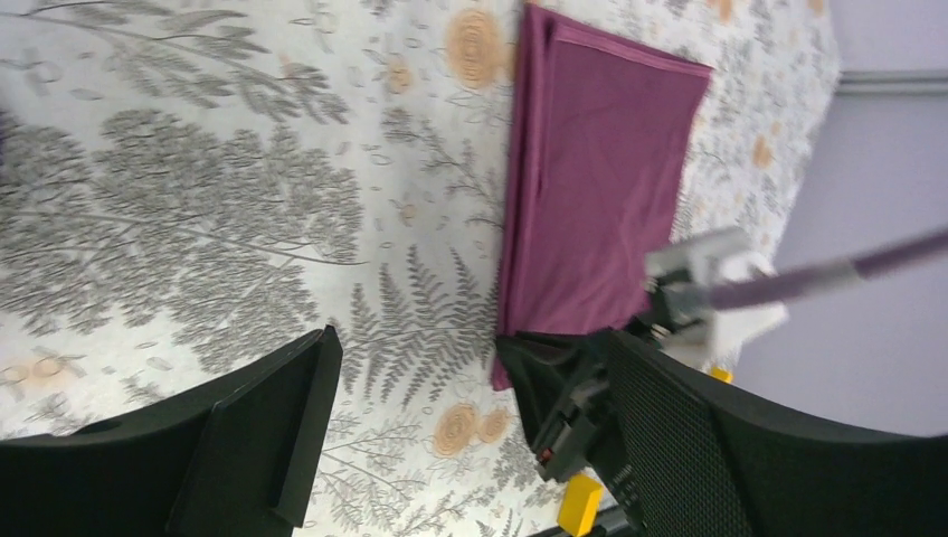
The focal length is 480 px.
Right or left: which way to slide the gripper toward the cloth at pixel [607, 100]?
right
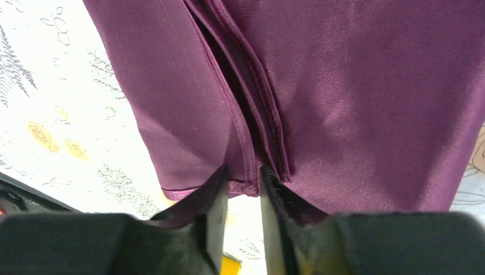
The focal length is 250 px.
Right or left: which way to slide the gripper toward the cloth at pixel [325, 90]?
right
